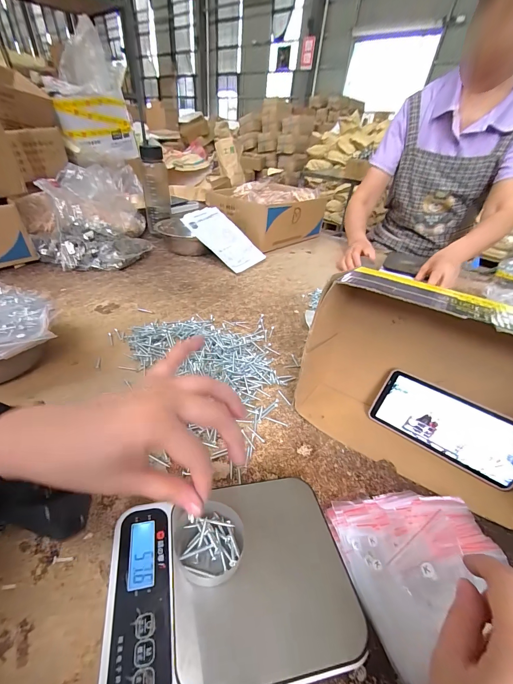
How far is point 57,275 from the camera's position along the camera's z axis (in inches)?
28.75

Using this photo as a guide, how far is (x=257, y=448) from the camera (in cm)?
34.6

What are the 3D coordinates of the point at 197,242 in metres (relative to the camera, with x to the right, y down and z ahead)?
(-0.173, -0.269, 0.850)

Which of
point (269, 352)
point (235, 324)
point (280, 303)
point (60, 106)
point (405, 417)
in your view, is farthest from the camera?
point (60, 106)

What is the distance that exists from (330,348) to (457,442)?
0.190 meters

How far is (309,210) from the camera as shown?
98.8 cm

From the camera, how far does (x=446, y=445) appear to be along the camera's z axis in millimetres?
355

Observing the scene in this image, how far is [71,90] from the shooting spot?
1299 millimetres

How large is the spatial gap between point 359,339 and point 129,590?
1.222ft

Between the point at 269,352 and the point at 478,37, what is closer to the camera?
the point at 269,352

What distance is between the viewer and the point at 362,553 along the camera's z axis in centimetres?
24.6

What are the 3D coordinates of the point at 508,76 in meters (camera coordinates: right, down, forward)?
(0.666, -0.689, 0.931)

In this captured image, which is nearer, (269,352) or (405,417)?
(405,417)

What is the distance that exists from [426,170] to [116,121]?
127.8cm

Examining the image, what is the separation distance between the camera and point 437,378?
37.3 cm

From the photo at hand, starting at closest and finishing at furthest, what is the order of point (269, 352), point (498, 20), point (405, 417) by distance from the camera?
point (405, 417) → point (269, 352) → point (498, 20)

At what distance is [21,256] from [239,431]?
0.846 meters

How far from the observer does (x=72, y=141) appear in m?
1.314

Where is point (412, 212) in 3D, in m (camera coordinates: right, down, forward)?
(0.500, -0.401, 1.044)

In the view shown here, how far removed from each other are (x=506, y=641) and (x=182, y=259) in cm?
88.6

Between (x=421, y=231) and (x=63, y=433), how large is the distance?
1.180 meters

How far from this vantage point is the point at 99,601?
0.201 metres

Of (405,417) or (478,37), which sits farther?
(478,37)
